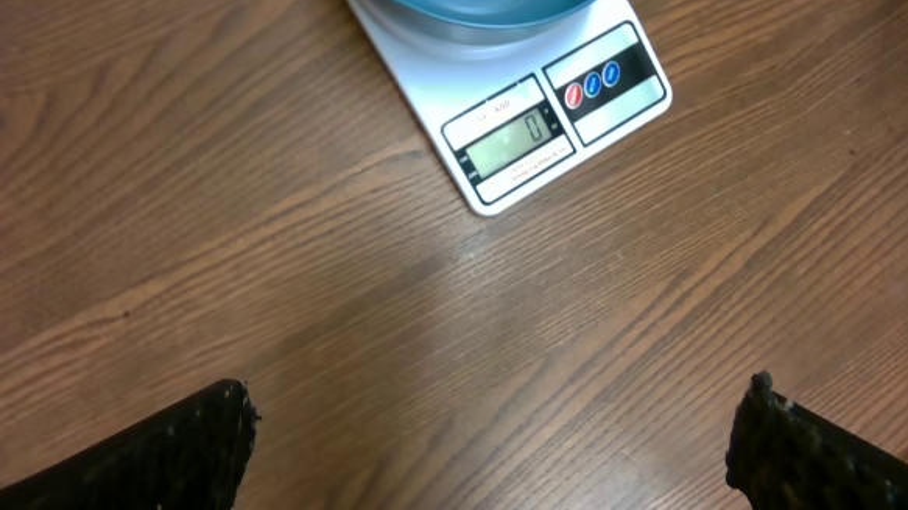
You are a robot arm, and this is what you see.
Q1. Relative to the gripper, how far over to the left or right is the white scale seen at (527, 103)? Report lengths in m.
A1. Right: 0.017 m

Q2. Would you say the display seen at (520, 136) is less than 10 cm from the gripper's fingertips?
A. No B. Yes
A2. A.

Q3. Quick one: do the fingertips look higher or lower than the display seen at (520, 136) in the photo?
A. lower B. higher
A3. A.

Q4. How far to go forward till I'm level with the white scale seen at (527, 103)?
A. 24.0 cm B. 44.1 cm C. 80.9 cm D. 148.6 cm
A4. A.

